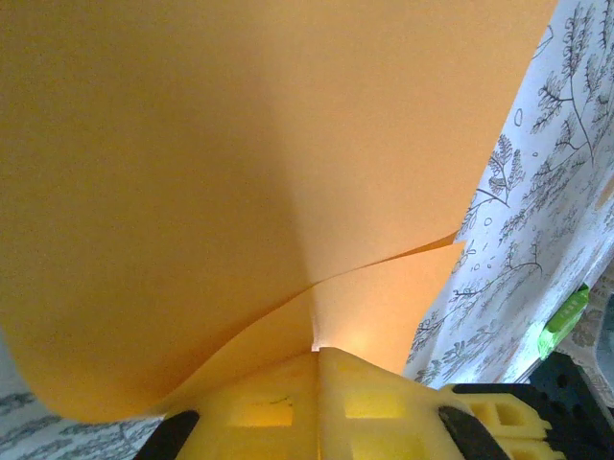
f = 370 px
As for the folded paper at (240, 172) and the spot at pixel (507, 211), the farther away is the spot at pixel (507, 211).
Of the spot at pixel (124, 121) and the spot at pixel (451, 371), nearest the camera position is the spot at pixel (124, 121).
From where the picture was taken, the spot at pixel (97, 281) is about five centimetres away.
Checking the spot at pixel (431, 108) against the spot at pixel (600, 33), the farther from the camera turns out to be the spot at pixel (600, 33).
